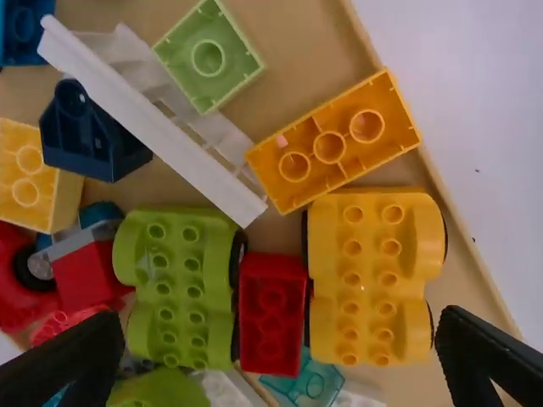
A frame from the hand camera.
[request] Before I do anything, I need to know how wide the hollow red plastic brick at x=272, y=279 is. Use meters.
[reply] Approximately 0.032 m.
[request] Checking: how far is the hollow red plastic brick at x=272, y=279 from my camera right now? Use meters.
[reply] Approximately 0.156 m.
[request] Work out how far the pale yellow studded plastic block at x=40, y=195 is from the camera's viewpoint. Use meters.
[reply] Approximately 0.161 m.
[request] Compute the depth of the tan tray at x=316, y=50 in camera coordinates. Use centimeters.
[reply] Approximately 14.2 cm.
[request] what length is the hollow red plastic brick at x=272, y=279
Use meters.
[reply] Approximately 0.061 m.
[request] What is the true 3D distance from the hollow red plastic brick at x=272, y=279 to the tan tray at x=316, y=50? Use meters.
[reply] Approximately 0.104 m.
